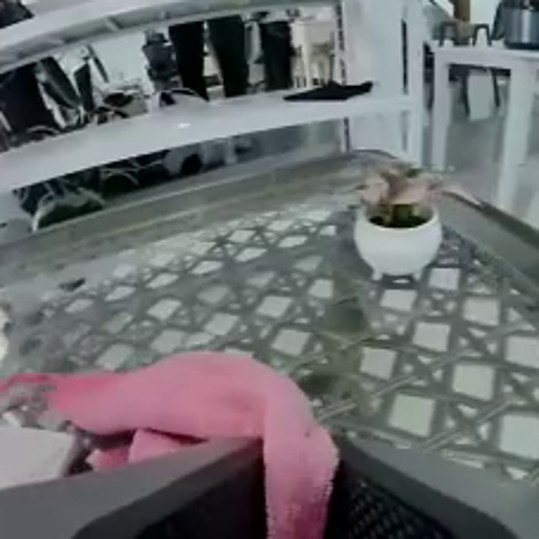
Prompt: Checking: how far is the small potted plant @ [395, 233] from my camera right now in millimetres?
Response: 233 mm

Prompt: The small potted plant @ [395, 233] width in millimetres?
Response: 57 mm

